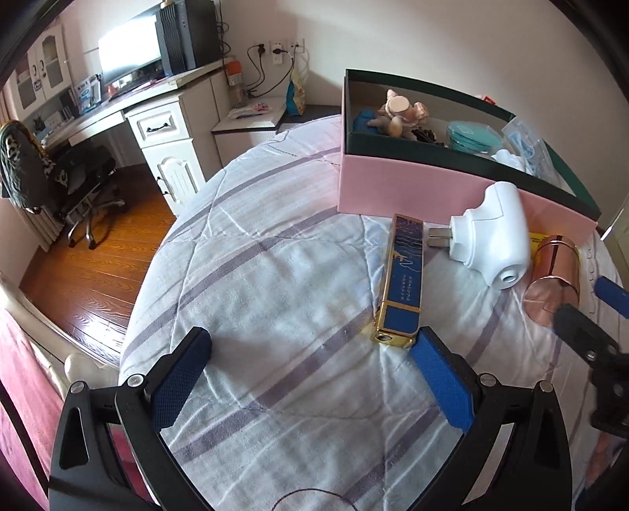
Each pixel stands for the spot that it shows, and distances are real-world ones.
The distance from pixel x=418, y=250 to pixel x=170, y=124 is 97.8 centimetres.
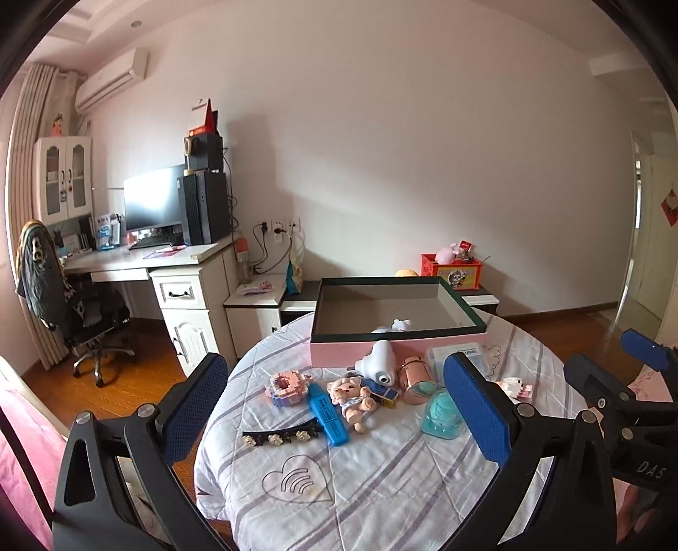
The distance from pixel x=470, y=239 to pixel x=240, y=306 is 142.2 centimetres.
